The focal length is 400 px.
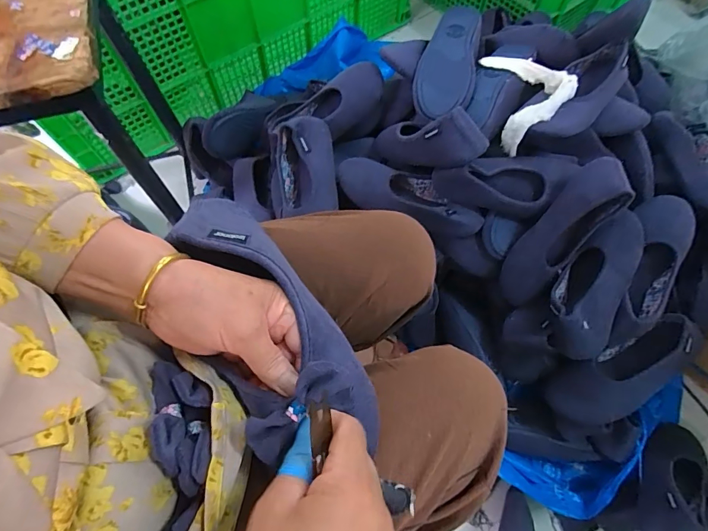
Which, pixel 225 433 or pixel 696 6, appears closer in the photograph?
pixel 225 433

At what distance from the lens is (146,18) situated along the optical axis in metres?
0.788

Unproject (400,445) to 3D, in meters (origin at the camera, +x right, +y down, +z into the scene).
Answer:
(0.035, 0.137, 0.303)

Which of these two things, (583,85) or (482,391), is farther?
(583,85)

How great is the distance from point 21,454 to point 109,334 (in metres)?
0.130

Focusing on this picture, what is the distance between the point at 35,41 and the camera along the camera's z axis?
42.3 cm

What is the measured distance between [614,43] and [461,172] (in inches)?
13.63

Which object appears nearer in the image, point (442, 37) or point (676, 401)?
point (442, 37)

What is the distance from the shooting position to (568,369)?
669 millimetres

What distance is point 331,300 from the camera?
0.355 meters

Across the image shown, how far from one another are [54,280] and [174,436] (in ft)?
0.420

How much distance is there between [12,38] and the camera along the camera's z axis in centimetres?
42.7

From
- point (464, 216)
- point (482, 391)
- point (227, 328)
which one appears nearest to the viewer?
point (227, 328)

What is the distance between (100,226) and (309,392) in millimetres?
174

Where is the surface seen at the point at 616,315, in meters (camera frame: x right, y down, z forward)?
(0.391, 0.074, 0.595)

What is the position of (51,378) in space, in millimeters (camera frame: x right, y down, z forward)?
(-136, 51, 180)

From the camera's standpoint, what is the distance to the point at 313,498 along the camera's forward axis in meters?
0.200

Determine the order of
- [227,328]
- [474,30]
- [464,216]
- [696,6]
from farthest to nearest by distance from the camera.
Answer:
[696,6] → [474,30] → [464,216] → [227,328]

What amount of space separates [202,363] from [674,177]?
926 millimetres

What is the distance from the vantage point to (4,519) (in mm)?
152

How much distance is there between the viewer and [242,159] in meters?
0.805

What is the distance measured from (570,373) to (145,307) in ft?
2.143

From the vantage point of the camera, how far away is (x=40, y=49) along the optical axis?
1.378ft
